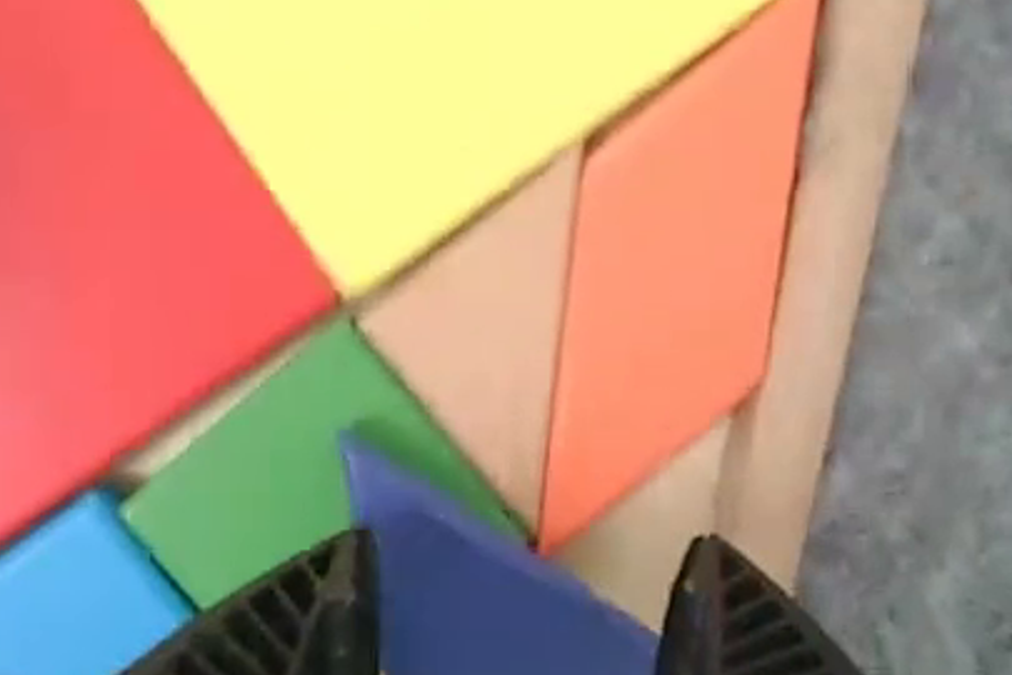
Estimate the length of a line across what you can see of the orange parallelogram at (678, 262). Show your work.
Actual size ~ 2.6 cm
Edges: (570, 247), (780, 278)
Size in the image = sqrt((780 - 570)**2 + (278 - 247)**2) = 212 px
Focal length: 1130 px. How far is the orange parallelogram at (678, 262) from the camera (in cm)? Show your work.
Distance = focal length * actual size / size in the image = 1130 * 2.6 / 212 = 13.9 cm
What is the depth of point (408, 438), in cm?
13.8
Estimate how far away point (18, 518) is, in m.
0.138
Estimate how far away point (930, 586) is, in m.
0.156
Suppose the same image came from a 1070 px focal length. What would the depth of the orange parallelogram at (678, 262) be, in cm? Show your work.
Distance = focal length * actual size / size in the image = 1070 * 2.6 / 212 = 13.1 cm
